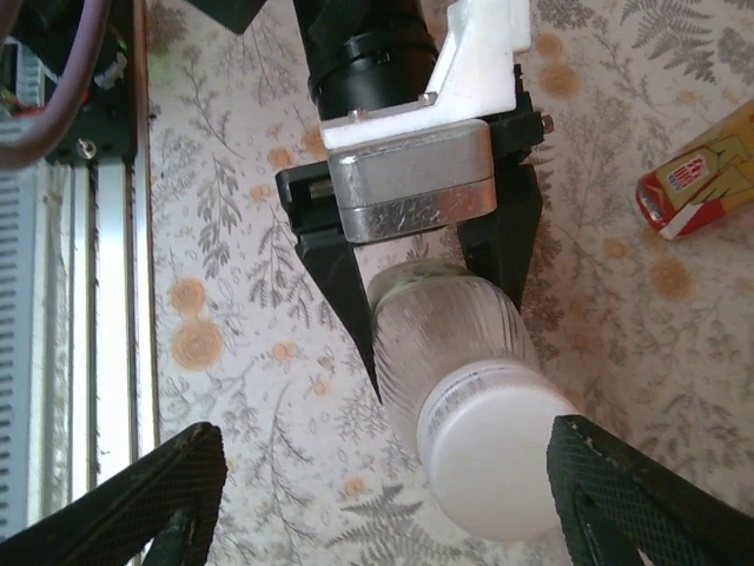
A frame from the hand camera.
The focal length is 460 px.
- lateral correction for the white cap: Right.
